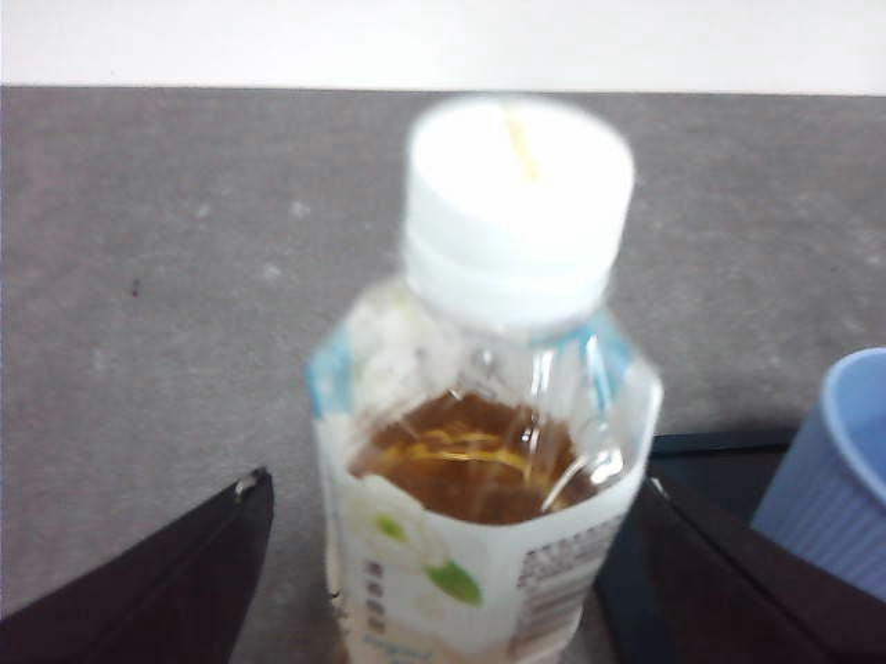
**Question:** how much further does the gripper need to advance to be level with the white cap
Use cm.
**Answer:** 2.2 centimeters

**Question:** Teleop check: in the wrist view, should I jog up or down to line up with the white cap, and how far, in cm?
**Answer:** Up by 5.5 centimeters

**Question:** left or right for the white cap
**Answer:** Right

